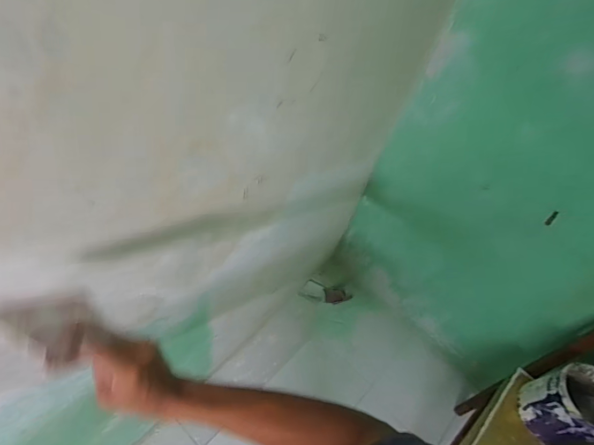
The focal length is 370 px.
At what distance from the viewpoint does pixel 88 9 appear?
0.30m

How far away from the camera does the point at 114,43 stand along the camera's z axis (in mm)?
332

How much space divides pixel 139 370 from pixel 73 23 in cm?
32.4

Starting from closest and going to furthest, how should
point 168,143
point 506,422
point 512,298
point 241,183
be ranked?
point 168,143, point 241,183, point 506,422, point 512,298

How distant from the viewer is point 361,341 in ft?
4.99

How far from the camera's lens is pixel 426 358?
147.0 cm

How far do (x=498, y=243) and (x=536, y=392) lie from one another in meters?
0.43

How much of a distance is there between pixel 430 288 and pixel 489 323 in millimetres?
227

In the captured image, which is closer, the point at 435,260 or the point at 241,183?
the point at 241,183

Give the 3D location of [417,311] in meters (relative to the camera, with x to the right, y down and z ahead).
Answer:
(0.491, 0.375, 1.597)

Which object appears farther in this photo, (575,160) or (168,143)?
(575,160)

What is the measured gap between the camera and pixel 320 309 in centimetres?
161.5

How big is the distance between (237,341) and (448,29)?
1195 millimetres

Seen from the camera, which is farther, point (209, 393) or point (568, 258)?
point (568, 258)

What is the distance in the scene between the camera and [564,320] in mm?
1239

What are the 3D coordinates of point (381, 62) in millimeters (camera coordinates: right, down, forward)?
(245, -480, 1157)

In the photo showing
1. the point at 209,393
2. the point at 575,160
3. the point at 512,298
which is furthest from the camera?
the point at 512,298

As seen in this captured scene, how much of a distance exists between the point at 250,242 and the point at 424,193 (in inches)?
29.10

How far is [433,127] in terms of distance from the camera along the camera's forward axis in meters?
1.12

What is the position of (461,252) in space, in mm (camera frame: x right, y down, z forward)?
(564, 108, 1362)

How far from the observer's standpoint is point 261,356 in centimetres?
147.1

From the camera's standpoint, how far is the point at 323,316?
5.270ft

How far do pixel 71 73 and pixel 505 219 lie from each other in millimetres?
1177
